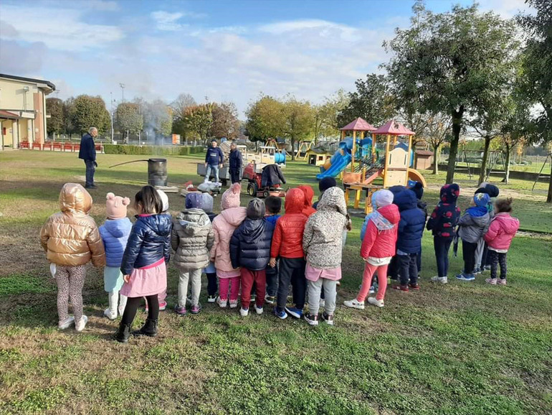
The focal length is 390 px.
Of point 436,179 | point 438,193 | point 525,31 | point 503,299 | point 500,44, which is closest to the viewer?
point 503,299

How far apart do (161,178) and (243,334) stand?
8931 mm

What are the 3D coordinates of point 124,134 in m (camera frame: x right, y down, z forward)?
(-24.63, -11.82, 64.12)

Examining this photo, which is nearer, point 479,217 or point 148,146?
point 479,217

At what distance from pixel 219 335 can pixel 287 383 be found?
944 millimetres

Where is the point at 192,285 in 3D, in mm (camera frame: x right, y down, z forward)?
(-883, 823, 4176)

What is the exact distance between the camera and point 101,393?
2.84 metres

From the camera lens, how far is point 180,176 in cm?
1775

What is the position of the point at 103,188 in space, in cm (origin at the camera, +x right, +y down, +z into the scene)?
(-529, -58, 1211)

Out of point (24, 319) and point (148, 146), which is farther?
point (148, 146)

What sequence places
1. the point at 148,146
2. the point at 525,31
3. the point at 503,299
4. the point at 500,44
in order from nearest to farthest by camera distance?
the point at 503,299 < the point at 525,31 < the point at 500,44 < the point at 148,146

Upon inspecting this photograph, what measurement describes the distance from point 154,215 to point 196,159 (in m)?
32.4

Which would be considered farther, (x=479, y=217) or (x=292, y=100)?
(x=292, y=100)

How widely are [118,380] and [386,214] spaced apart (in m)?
3.17

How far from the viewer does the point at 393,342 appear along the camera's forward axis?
3.89 meters

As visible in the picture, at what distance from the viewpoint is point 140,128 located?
57125mm

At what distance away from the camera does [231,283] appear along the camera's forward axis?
4414 millimetres

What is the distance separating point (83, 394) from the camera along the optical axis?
111 inches

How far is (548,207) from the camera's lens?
15.2 m

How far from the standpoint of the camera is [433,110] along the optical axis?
51.3ft

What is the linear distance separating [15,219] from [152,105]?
4215 cm

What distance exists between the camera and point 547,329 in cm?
443

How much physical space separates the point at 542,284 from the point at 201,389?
5495 millimetres
